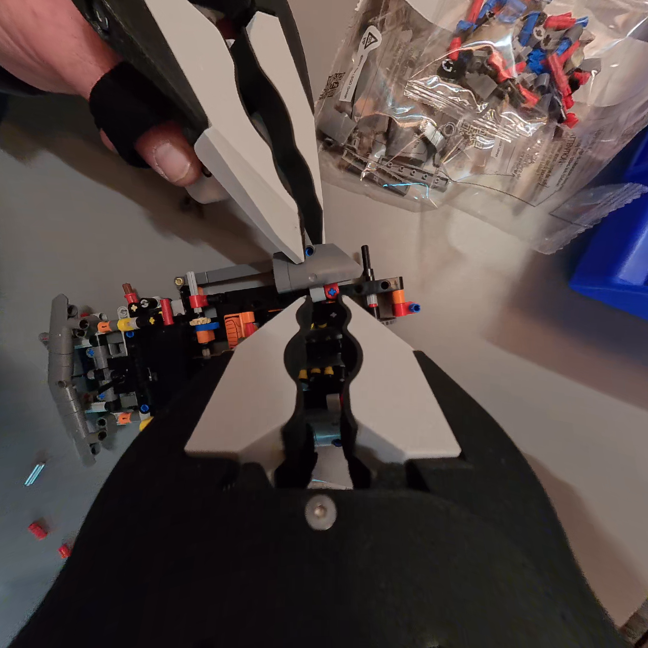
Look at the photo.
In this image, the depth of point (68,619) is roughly 40 millimetres.
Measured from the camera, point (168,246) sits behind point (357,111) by 33 millimetres.
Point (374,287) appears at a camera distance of 164 millimetres.
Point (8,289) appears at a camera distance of 210 millimetres.
